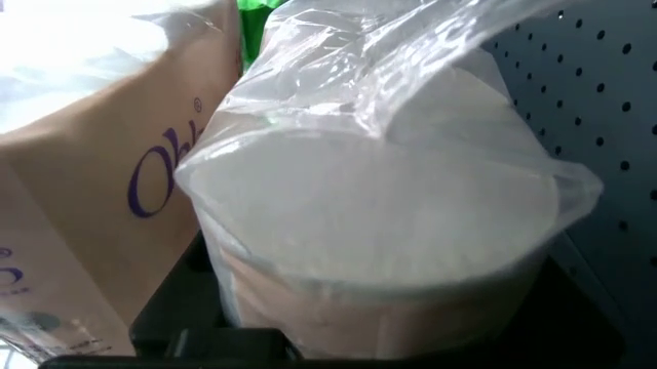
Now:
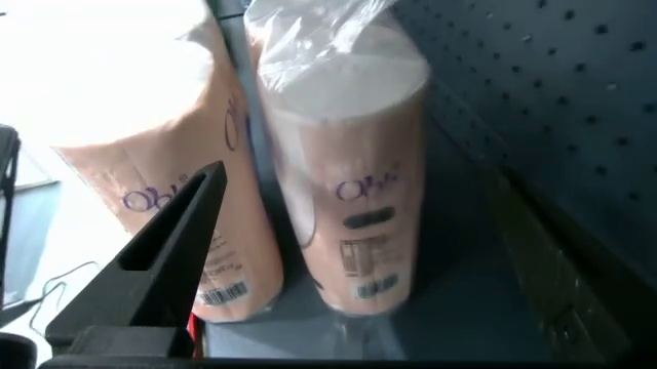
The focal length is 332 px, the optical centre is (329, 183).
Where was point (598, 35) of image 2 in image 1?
out of view
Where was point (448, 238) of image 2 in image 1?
out of view
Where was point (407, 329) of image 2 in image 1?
out of view
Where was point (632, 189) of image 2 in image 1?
out of view
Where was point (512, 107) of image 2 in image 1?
[642, 246]
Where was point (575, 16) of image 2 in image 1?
out of view
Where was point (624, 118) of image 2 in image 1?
out of view
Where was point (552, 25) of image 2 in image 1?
out of view
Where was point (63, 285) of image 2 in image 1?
out of view
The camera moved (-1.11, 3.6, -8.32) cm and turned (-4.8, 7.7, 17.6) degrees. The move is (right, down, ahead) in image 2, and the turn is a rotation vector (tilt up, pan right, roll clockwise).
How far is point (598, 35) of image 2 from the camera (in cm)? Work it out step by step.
Match in image 1: out of view, so can't triangulate
Depth ~ 22.1 cm
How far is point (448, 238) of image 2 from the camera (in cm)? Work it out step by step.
Match in image 1: out of view, so can't triangulate
Depth ~ 28.6 cm
